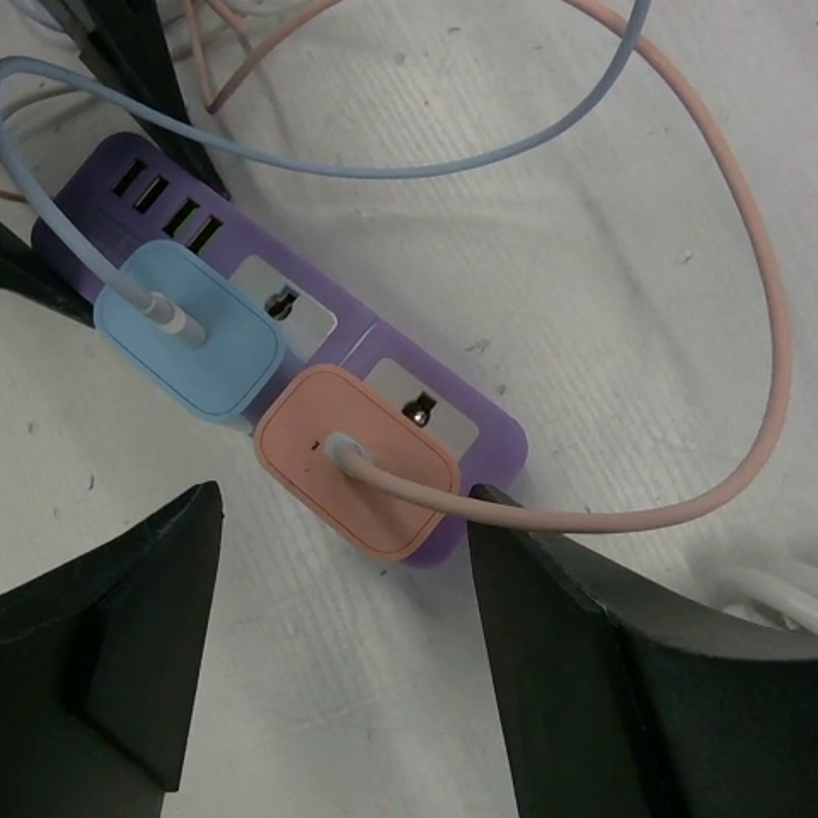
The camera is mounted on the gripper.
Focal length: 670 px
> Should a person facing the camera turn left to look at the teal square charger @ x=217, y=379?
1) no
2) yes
1)
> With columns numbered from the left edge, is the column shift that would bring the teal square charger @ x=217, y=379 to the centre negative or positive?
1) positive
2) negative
1)
